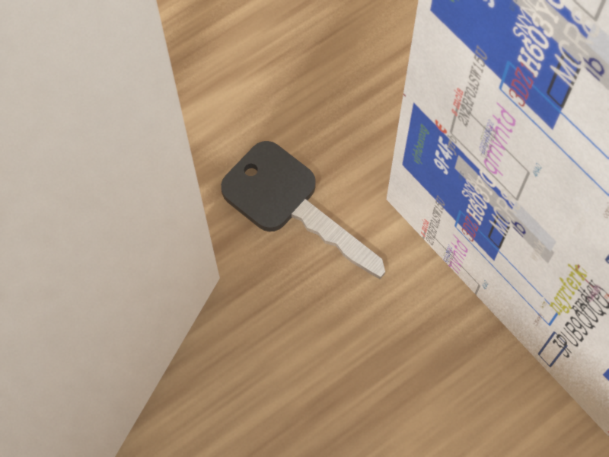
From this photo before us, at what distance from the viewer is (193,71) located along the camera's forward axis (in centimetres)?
33.7

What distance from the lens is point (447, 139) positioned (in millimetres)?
258

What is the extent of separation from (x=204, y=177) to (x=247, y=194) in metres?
0.015

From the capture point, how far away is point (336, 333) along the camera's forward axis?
0.306 m

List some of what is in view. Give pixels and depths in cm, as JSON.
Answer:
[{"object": "key", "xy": [288, 200], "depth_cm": 31.8}]

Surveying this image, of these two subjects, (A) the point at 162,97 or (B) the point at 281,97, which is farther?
(B) the point at 281,97

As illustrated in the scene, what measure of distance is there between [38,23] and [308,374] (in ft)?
0.562

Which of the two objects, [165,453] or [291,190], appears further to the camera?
[291,190]

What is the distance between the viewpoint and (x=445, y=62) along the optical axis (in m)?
0.233

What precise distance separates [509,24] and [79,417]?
125 mm

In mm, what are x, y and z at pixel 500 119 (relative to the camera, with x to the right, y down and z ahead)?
(40, -22, 229)

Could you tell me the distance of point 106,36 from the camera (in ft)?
0.559

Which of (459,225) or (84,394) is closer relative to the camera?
(84,394)

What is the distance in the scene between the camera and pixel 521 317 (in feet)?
0.957

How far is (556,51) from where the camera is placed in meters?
0.195

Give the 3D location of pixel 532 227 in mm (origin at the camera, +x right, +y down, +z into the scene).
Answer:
(51, 0, 250)

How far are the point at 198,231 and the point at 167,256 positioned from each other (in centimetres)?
1.7

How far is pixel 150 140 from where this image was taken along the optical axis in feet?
0.685
